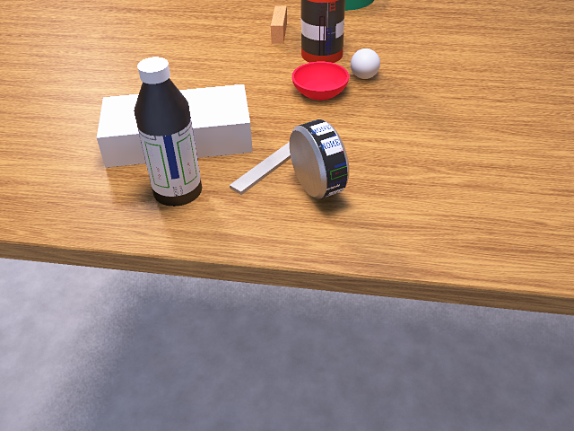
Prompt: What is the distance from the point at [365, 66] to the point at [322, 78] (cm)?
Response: 6.6

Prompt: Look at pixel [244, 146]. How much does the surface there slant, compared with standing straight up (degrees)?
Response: 0

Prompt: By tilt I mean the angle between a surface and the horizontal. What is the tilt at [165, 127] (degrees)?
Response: 90

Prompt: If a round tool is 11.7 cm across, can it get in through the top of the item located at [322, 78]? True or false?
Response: false

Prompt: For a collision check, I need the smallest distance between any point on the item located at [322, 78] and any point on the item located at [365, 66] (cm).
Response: 1.3

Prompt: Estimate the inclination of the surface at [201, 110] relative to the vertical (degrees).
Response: 90

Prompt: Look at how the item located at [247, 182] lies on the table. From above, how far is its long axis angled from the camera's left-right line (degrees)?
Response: 50

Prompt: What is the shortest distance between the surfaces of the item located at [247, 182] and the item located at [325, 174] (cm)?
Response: 2.8

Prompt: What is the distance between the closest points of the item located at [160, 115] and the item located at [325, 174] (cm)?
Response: 10.6

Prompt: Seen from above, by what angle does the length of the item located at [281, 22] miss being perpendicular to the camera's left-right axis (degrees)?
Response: 6

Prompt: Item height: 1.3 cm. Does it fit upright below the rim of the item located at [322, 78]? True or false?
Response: true

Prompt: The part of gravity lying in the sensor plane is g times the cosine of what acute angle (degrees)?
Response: 43

